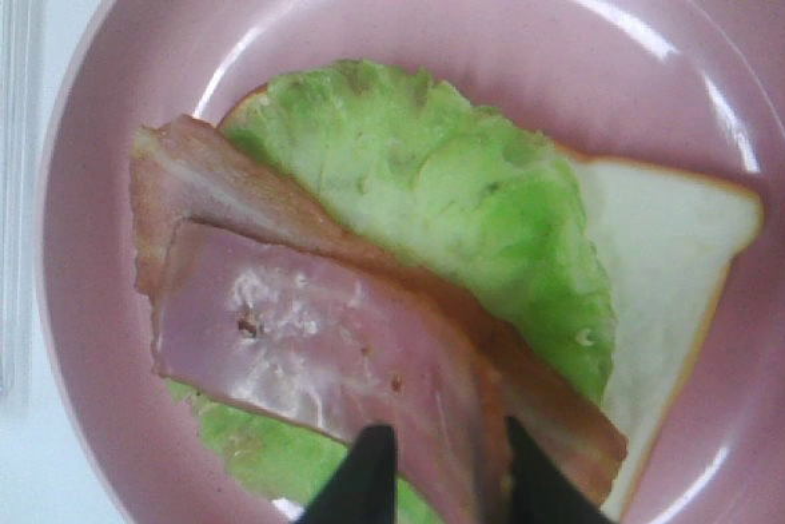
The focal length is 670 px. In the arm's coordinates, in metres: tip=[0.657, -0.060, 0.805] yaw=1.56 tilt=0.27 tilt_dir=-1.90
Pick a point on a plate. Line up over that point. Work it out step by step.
Plate: at (674, 83)
Spot straight below the gripper: (427, 469)
Error right in the image ≈ 0.040 m
Error up in the image ≈ 0.068 m
Image right, in the arm's axes = (cos(yaw), sin(yaw)) = (cos(1.56), sin(1.56)) = (0.011, 1.000)
Image up, in the arm's axes = (-sin(yaw), cos(yaw)) = (-1.000, 0.011)
Move = error right × image right + error up × image up = 0.040 × (0.011, 1.000) + 0.068 × (-1.000, 0.011) = (-0.068, 0.041) m
Goal = tip + move = (0.657, -0.060) + (-0.068, 0.041) = (0.589, -0.019) m
Distance to move = √((-0.068)² + 0.041²) = 0.079 m
Already lined up (within 0.02 m)? 0.079 ≥ 0.02, so no
